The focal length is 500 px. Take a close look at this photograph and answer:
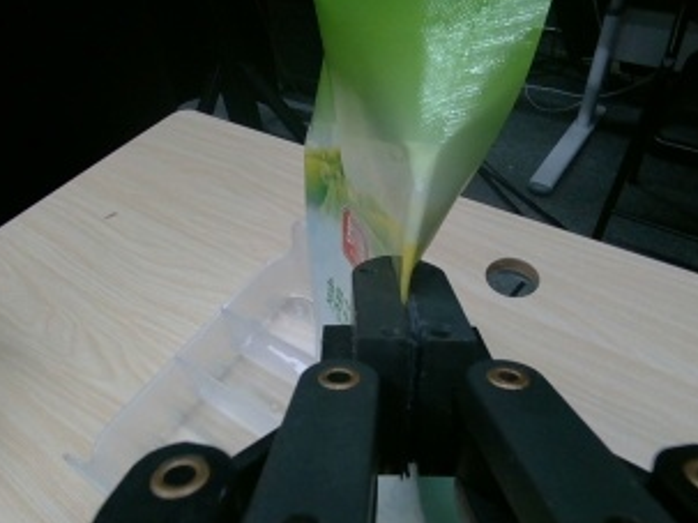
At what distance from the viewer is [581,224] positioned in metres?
1.344

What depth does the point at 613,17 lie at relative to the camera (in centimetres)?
133.3

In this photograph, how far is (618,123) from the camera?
1626mm

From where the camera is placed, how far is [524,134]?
64.51 inches

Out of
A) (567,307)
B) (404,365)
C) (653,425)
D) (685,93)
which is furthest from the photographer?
(685,93)

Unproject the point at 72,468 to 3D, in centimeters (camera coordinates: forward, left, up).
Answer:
(38.2, 21.3, -16.0)

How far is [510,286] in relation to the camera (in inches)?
18.59

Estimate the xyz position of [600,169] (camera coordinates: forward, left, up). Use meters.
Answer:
(1.482, -0.745, 0.273)

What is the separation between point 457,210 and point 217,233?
0.260 m

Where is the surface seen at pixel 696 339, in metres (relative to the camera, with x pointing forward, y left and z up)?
(0.407, -0.285, -0.064)

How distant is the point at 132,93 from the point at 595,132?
137.5cm

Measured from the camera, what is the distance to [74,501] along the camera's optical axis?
1.200ft

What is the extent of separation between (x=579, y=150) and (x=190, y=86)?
120.1 centimetres

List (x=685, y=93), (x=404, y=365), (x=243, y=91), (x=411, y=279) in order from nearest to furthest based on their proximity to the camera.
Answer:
(x=404, y=365) → (x=411, y=279) → (x=685, y=93) → (x=243, y=91)

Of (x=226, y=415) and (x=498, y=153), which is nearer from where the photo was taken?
(x=226, y=415)

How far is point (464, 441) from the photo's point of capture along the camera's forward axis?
0.075m

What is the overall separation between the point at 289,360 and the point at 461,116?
0.354 meters

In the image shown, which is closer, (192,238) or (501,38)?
(501,38)

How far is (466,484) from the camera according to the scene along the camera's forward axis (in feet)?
0.242

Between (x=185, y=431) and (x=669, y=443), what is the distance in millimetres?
361

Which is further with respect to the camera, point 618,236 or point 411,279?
point 618,236

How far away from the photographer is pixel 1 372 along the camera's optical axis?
0.451 meters

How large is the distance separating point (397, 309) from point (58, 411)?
43.1cm
